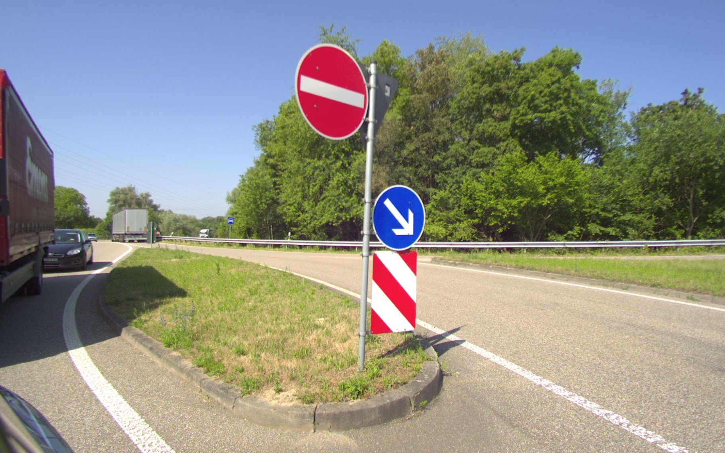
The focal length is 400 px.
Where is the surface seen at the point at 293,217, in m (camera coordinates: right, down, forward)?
(-6.86, -0.90, 39.72)

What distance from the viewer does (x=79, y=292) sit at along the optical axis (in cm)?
927

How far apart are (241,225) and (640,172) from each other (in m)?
35.6

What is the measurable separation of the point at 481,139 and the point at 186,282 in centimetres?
3503

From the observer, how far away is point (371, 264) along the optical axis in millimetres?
15736

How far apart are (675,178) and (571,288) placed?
2596cm

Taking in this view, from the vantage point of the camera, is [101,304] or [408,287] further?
[408,287]

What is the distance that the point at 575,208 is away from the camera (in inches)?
1085

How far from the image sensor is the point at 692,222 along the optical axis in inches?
1140

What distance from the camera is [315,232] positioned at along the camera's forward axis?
127 feet

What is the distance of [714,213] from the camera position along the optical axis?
29.4 m

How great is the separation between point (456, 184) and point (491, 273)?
2230 cm

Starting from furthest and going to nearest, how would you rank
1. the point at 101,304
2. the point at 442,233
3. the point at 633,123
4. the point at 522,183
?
the point at 633,123, the point at 442,233, the point at 522,183, the point at 101,304

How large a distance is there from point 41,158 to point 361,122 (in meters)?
9.30

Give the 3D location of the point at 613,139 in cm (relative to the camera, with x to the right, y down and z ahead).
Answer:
(2682, -906, 4329)

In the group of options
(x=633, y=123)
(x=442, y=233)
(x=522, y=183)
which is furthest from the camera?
(x=633, y=123)

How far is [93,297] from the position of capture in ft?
28.0

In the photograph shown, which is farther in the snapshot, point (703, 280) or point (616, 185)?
point (616, 185)

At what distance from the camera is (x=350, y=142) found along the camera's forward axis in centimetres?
3308

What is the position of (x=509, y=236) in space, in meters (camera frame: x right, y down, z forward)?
(12.97, 0.84, 35.77)

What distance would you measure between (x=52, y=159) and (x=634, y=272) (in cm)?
1641

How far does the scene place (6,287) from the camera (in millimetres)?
5970

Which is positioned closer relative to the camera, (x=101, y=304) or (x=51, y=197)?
(x=101, y=304)
